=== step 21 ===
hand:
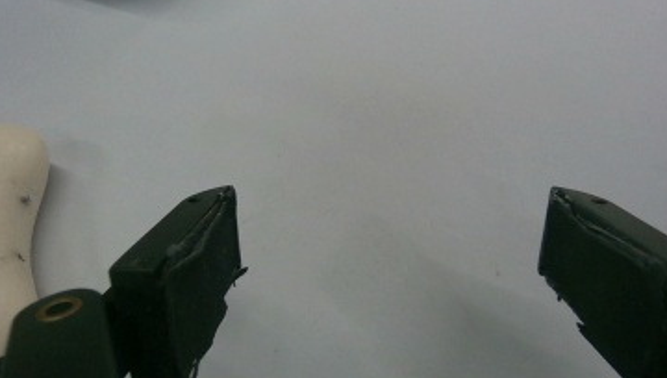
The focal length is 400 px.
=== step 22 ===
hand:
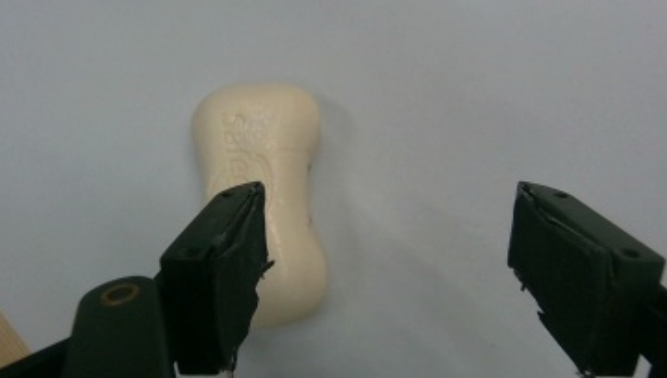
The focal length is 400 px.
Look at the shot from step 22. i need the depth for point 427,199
168 millimetres from the camera.

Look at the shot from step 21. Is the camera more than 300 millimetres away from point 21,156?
No

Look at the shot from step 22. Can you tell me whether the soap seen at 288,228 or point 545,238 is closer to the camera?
Point 545,238 is nearer the lens.

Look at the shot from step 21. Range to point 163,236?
It's about 74 millimetres away.

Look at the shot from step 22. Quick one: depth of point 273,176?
142 millimetres.

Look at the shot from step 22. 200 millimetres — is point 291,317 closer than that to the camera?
Yes

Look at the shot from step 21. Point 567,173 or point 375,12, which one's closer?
Point 567,173, it seems.

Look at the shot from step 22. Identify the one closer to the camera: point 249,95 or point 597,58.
Point 249,95 is closest.

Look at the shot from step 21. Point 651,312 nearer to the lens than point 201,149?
Yes

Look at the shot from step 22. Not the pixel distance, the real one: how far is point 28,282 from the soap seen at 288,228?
It comes to 113 millimetres.

